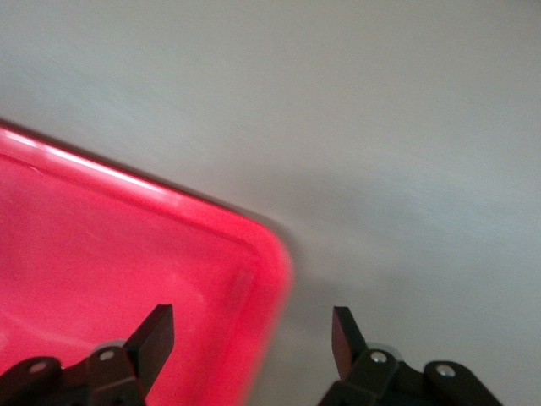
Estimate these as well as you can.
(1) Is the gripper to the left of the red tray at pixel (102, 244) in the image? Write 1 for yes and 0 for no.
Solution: 0
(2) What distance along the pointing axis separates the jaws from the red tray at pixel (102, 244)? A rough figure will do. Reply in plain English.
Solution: The axial distance from the jaws to the red tray at pixel (102, 244) is 7 centimeters.
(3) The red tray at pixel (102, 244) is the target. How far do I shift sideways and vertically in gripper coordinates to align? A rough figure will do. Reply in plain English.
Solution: The sideways and vertical offset from the gripper's axis to the red tray at pixel (102, 244) is 11 centimeters to the left and 3 centimeters up.
